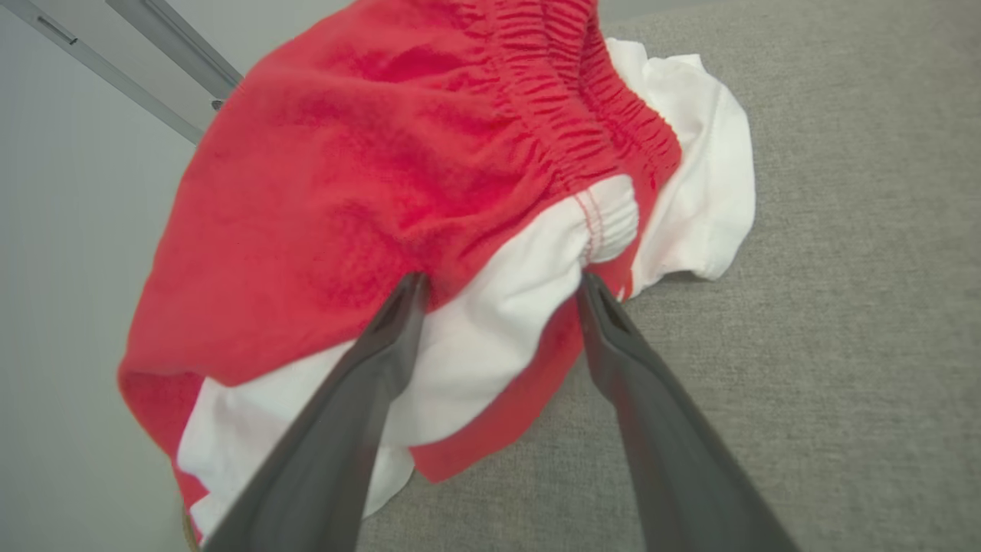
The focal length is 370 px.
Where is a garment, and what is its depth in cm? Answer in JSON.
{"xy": [382, 169], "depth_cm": 9.9}
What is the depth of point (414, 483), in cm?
13.9
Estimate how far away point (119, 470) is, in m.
0.337
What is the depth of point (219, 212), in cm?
10.6
